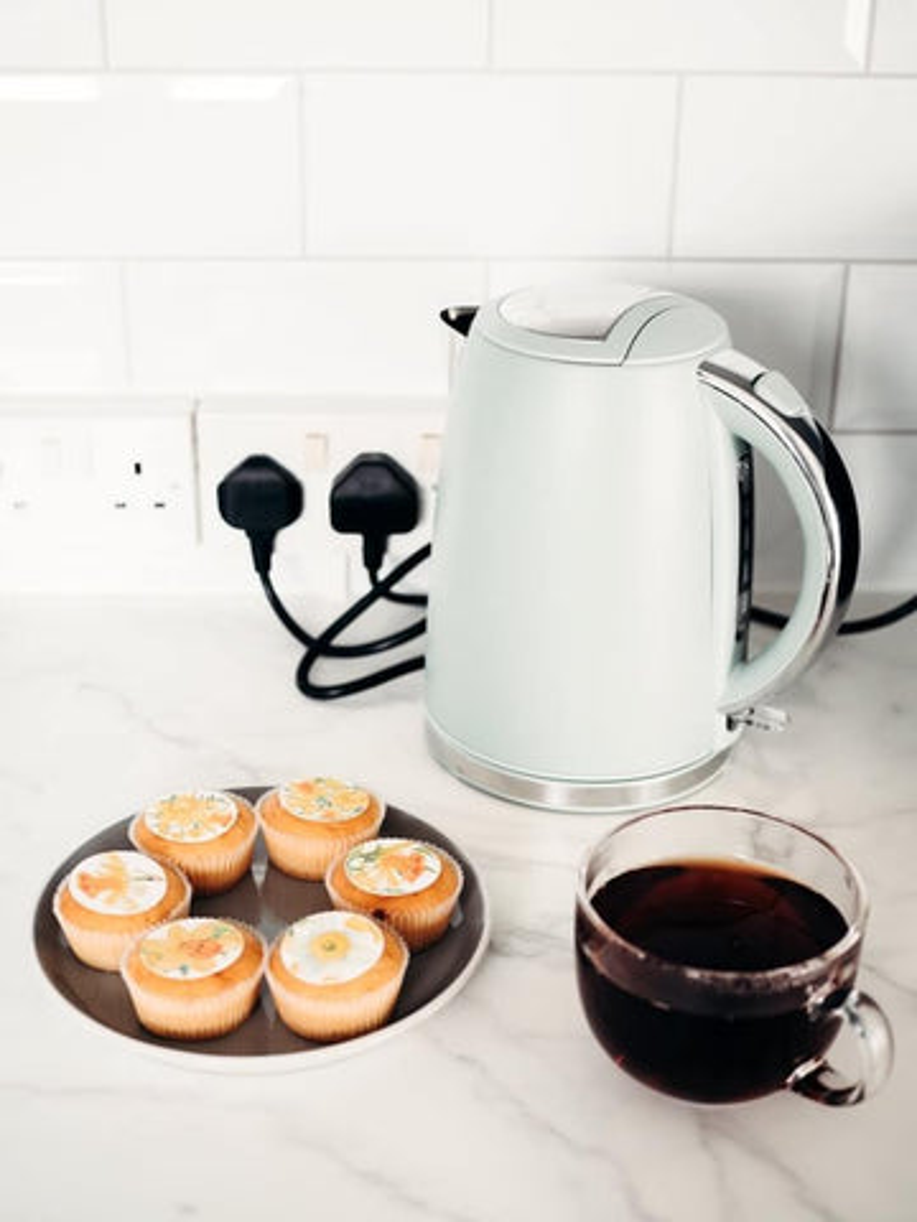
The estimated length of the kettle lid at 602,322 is 11.4 cm.
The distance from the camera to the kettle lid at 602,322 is 116.4 cm.
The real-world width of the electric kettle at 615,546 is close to 19.4 cm.
